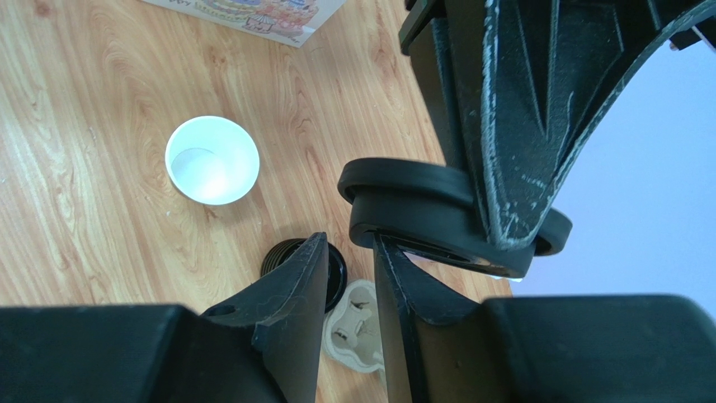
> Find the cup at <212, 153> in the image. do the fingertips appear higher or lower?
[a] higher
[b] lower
[b] lower
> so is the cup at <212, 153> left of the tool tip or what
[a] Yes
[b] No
[a] Yes
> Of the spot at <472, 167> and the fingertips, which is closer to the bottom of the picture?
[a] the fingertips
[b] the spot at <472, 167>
[a] the fingertips
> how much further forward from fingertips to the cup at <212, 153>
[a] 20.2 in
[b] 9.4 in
[b] 9.4 in
